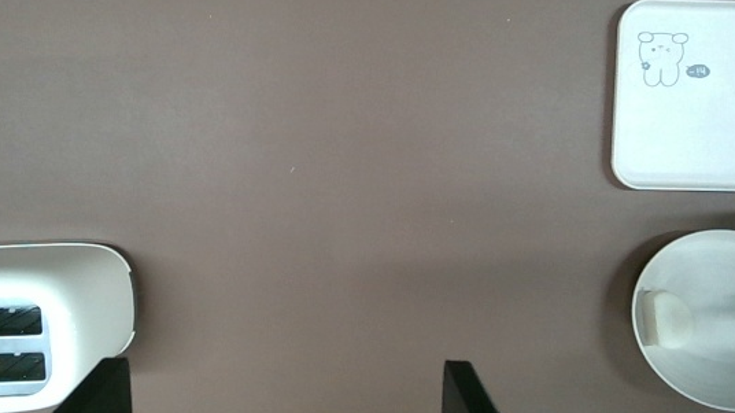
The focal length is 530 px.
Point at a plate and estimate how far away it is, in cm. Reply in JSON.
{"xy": [706, 316], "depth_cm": 63.8}
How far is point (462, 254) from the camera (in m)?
0.630
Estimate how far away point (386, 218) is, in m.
0.626
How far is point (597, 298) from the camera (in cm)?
63.7
